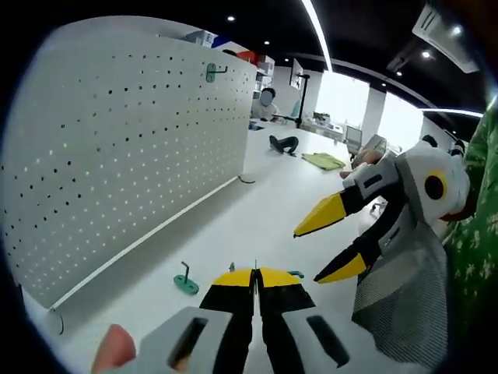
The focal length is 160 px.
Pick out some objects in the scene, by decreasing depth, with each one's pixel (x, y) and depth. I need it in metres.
green potted plant: [323, 119], 3.367 m
office chair: [353, 138], 3.226 m
black curved object: [292, 142], 0.892 m
green cloth: [325, 161], 0.853 m
green pegboard hook: [211, 72], 0.268 m
green pegboard hook: [189, 287], 0.218 m

